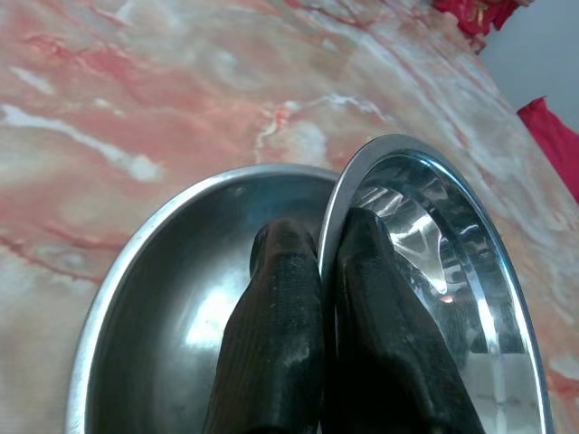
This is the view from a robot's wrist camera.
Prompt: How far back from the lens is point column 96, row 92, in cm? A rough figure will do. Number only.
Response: 19

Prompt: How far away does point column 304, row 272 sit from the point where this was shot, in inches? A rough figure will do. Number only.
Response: 3

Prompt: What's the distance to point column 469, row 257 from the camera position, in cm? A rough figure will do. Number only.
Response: 18

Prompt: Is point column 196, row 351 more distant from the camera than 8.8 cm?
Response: yes

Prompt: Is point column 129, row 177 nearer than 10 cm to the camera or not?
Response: no

